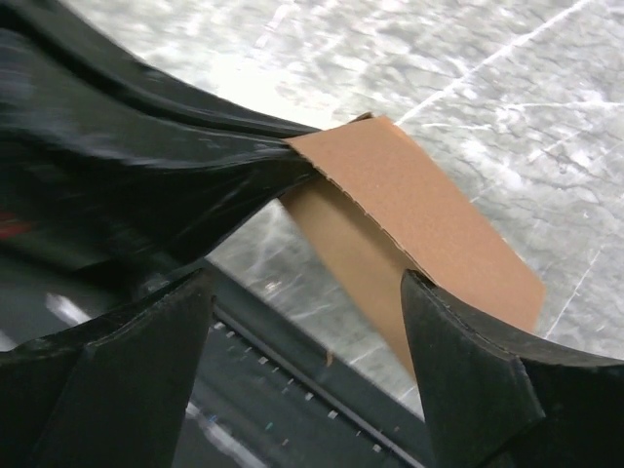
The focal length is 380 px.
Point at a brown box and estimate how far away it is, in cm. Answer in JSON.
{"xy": [386, 214], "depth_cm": 14.0}
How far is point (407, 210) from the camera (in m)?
0.146
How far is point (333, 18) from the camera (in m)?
0.284
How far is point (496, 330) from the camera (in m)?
0.087
